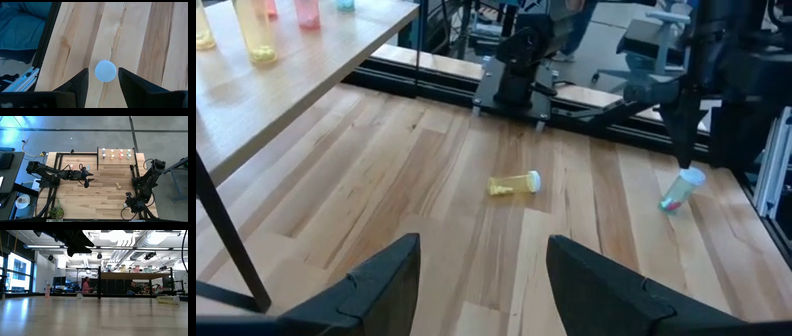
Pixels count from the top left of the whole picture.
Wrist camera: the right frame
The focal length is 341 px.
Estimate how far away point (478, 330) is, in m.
0.29
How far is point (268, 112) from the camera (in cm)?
23.9
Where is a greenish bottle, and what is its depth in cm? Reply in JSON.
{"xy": [680, 193], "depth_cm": 40.8}
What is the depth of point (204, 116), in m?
0.23
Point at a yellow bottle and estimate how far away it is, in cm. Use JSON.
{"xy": [515, 184], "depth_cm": 42.1}
